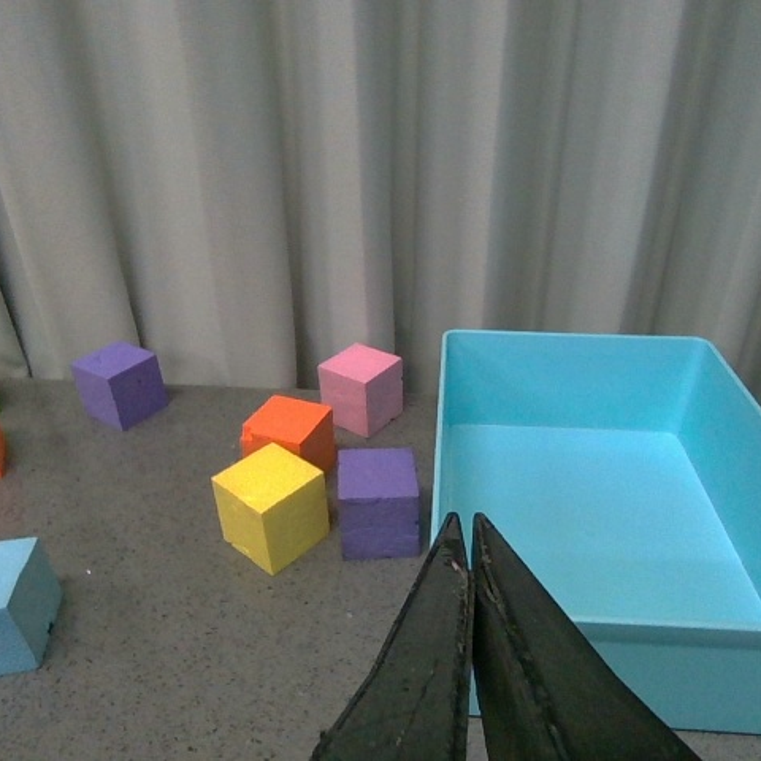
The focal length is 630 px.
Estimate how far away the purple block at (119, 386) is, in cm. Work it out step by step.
Real span ≈ 8.6 cm
Opposite edges: (82, 402), (159, 369)
Span in pixels = √((159 - 82)² + (402 - 369)²) = 84 px
Depth = focal length × real span / span in pixels = 630 × 8.6 / 84 = 64.5 cm
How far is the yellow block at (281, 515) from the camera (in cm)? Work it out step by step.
Real span ≈ 8.4 cm
Opposite edges: (242, 460), (306, 551)
Span in pixels = √((306 - 242)² + (551 - 460)²) = 111 px
Depth = focal length × real span / span in pixels = 630 × 8.4 / 111 = 47.7 cm
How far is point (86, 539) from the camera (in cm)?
49.9
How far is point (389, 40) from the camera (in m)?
0.549
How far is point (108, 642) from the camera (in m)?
0.414
